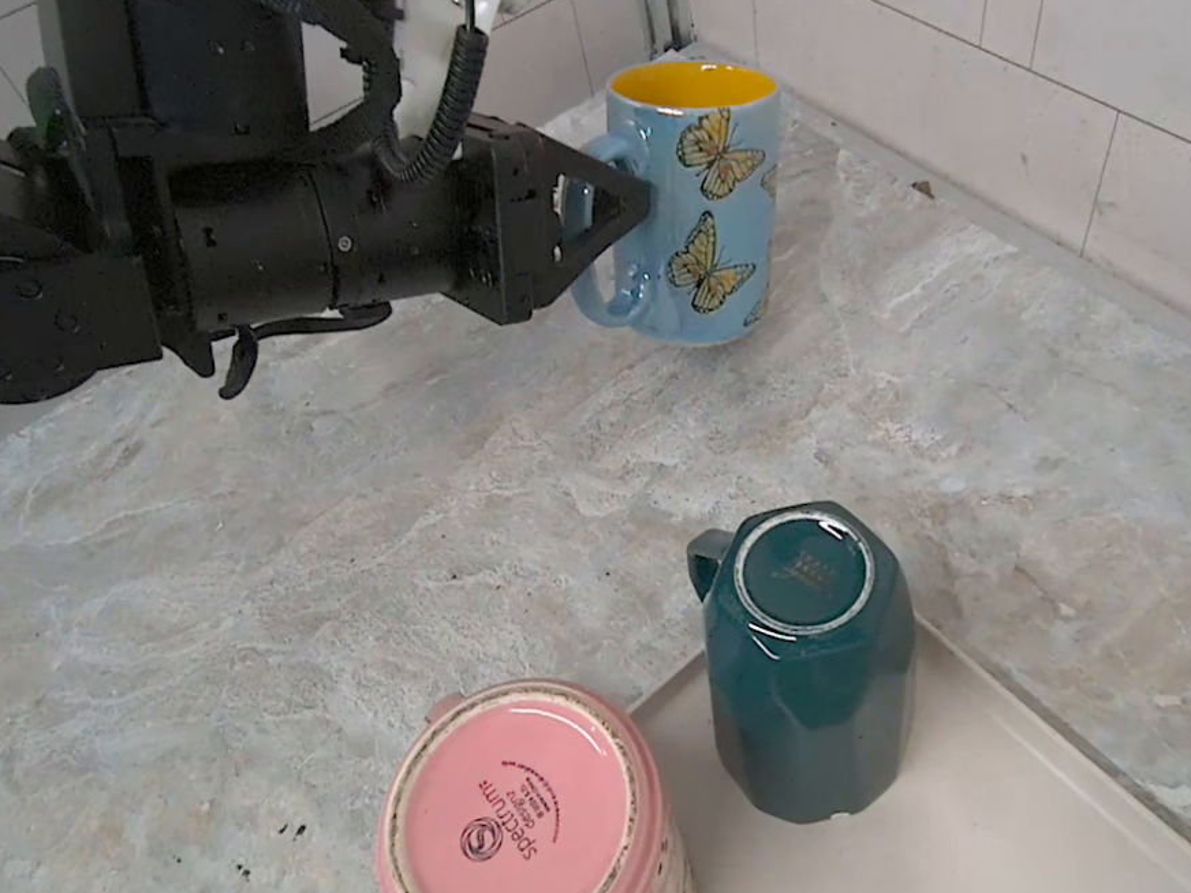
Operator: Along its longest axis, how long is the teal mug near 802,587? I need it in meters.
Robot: 0.121 m
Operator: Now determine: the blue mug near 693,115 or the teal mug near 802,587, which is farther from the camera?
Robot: The blue mug
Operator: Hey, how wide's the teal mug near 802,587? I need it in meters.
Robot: 0.072 m
